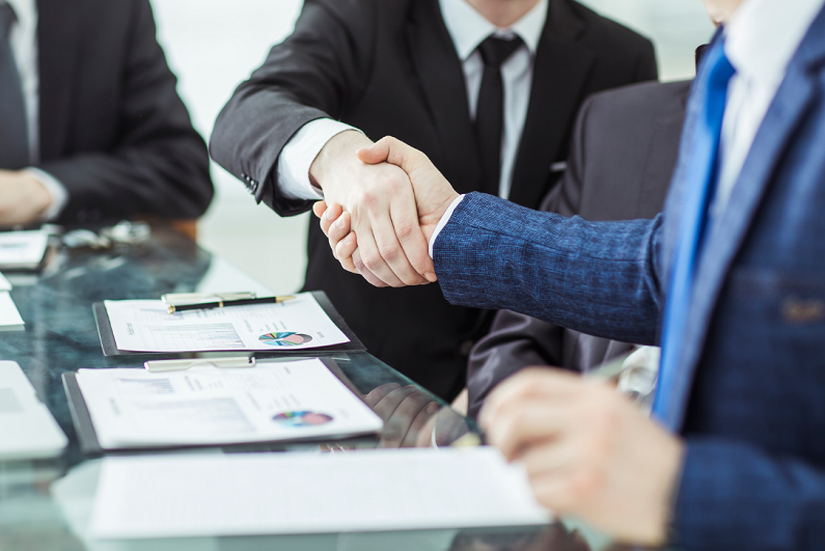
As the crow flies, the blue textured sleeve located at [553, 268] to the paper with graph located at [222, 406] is 32.6 cm.
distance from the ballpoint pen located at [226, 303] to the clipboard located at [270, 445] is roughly 39.0 cm
